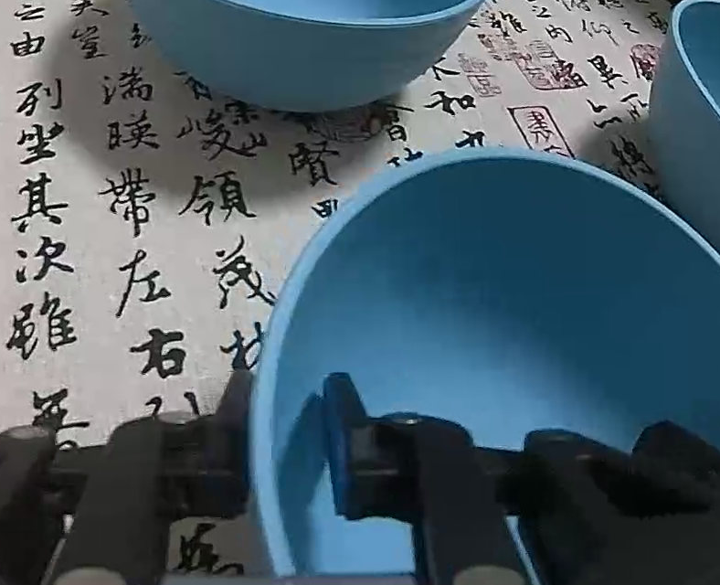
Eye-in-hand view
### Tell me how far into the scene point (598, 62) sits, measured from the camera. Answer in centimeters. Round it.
35

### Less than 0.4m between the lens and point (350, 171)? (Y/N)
Y

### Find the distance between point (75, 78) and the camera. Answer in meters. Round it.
0.26

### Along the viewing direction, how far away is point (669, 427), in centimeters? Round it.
18

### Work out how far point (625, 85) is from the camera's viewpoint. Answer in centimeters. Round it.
35

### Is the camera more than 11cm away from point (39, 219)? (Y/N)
Y

